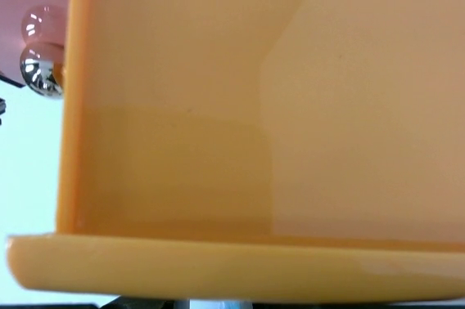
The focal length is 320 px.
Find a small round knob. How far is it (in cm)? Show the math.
Location: (42, 59)
Edges: (42, 42), (42, 95)
Apparent size = 95 − 42 = 53 px
True size ≈ 2.1 cm
Distance = focal length × true size / apparent size = 320 × 2.1 / 53 = 12.7 cm
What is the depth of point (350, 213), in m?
0.052
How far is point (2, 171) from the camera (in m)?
0.715
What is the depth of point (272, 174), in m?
0.051
